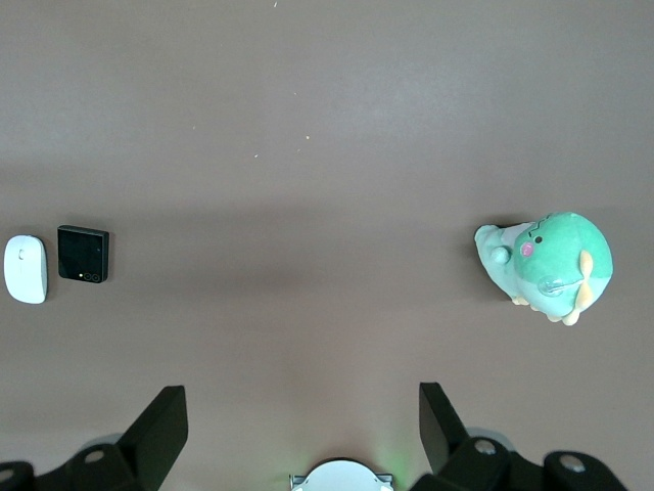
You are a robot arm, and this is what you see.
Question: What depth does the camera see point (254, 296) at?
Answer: 25.1 inches.

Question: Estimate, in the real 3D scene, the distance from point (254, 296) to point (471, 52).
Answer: 18.9 inches.

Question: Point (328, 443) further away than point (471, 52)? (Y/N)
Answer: Y.

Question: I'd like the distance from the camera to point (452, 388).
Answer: 26.5 inches.

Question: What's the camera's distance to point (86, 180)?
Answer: 23.6 inches.

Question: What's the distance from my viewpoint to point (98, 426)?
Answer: 27.9 inches.

